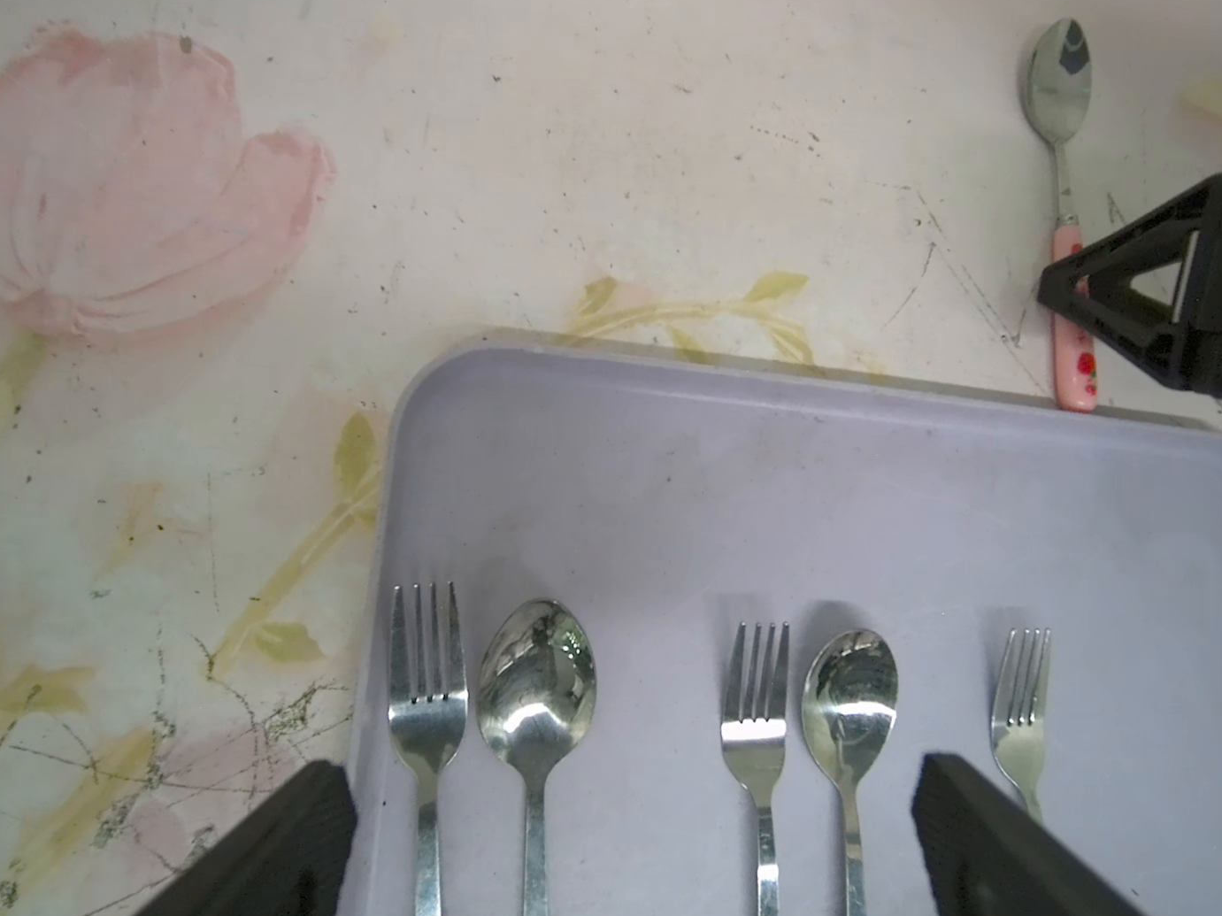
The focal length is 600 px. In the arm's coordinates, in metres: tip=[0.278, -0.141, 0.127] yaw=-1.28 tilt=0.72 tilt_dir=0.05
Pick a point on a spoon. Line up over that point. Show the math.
Spoon: pixel (534, 669)
Spot straight below the gripper: (573, 703)
Gap right in the picture ≈ -0.012 m
Gap up in the picture ≈ 0.010 m
Picture right, in the arm's axes = (cos(yaw), sin(yaw)) = (cos(-1.28), sin(-1.28)) = (0.287, -0.958)
Picture up, in the arm's axes = (-sin(yaw), cos(yaw)) = (0.958, 0.287)
Move = gap right × picture right + gap up × picture up = -0.012 × (0.287, -0.958) + 0.010 × (0.958, 0.287) = (0.006, 0.014) m
Goal = tip + move = (0.278, -0.141) + (0.006, 0.014) = (0.284, -0.127) m
Distance to move = √(0.006² + 0.014²) = 0.015 m
Lined up to begin with (within 0.02 m)? 0.015 < 0.02, so yes
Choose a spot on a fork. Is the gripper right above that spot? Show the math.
Fork: pixel (753, 702)
Spot straight below the gripper: (573, 703)
Gap right in the picture ≈ 0.066 m
Gap up in the picture ≈ -0.003 m
Picture right, in the arm's axes = (cos(yaw), sin(yaw)) = (cos(-1.28), sin(-1.28)) = (0.287, -0.958)
Picture up, in the arm's axes = (-sin(yaw), cos(yaw)) = (0.958, 0.287)
Move = gap right × picture right + gap up × picture up = 0.066 × (0.287, -0.958) + (-0.003) × (0.958, 0.287) = (0.016, -0.064) m
Goal = tip + move = (0.278, -0.141) + (0.016, -0.064) = (0.294, -0.205) m
Distance to move = √(0.016² + (-0.064)²) = 0.066 m
Lined up (within 0.02 m)? 0.066 ≥ 0.02, so no
